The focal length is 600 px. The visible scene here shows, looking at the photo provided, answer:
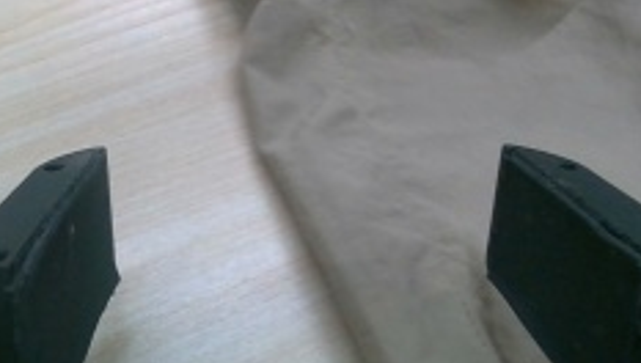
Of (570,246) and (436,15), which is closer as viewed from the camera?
(570,246)

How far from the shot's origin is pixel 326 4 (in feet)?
0.539

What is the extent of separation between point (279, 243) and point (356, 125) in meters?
0.035

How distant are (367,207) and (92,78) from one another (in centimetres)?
7.6

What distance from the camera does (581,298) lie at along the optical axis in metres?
0.084

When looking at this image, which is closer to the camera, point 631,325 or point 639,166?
point 631,325

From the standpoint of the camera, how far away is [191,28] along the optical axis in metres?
0.160

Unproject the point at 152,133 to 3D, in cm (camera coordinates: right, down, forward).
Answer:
(-4.1, -1.2, 14.1)

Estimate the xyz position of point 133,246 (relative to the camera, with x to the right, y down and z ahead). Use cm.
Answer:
(-4.1, 1.4, 12.7)

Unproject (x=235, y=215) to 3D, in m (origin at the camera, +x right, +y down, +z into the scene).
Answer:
(-0.020, 0.008, 0.136)

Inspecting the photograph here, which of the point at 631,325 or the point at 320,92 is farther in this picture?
the point at 320,92

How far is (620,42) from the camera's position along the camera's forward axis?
187mm

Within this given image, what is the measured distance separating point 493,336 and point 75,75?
112 millimetres

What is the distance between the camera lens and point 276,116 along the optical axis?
0.142m

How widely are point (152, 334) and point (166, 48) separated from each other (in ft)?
0.248

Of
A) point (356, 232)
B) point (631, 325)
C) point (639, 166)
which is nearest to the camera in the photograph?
point (631, 325)

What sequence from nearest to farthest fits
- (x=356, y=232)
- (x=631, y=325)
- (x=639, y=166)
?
(x=631, y=325), (x=356, y=232), (x=639, y=166)

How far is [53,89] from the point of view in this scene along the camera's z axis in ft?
0.461

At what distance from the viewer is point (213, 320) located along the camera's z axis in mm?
124

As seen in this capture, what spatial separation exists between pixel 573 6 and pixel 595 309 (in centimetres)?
13.4

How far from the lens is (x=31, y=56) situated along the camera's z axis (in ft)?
0.471

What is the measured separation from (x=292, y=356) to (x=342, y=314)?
13 millimetres

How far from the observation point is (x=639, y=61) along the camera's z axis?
18.6 centimetres
